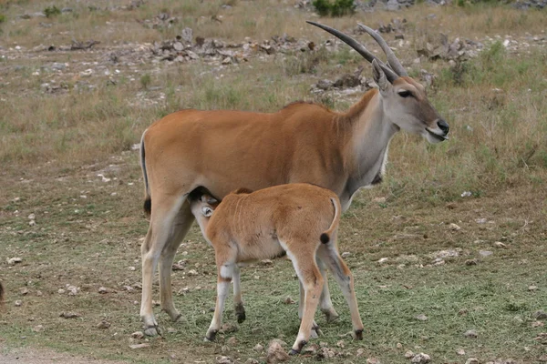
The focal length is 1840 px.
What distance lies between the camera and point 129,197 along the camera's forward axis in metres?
22.2

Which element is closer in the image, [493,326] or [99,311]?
[493,326]

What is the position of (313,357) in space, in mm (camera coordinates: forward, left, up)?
(11758, -254, -1123)

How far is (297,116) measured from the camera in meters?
14.4

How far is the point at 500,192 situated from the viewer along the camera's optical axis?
1956 cm

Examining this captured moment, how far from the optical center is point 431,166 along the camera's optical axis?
21.2m

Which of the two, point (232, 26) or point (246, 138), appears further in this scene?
point (232, 26)

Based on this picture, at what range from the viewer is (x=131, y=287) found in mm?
16391

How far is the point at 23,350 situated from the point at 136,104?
17900 mm

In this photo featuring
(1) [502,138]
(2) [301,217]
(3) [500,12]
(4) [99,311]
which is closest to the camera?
(2) [301,217]

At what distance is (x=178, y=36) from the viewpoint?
40.4 m

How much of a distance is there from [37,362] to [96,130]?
16.2 m

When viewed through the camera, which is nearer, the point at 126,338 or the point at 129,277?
the point at 126,338

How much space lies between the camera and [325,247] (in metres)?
12.6

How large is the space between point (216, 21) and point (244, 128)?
31.9m

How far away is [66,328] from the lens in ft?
45.4

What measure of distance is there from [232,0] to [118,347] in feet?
133

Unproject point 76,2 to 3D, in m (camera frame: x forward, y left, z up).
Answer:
(56.44, 6.06, 5.53)

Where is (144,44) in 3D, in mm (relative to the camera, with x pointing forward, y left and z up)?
(41656, 2926, 3132)

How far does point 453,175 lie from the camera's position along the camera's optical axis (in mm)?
20516

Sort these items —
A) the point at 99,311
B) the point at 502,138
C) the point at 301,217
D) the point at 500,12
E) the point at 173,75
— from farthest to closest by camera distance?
the point at 500,12 > the point at 173,75 > the point at 502,138 > the point at 99,311 > the point at 301,217

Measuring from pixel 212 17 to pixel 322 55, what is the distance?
45.0ft

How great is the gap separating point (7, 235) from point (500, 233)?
19.5ft
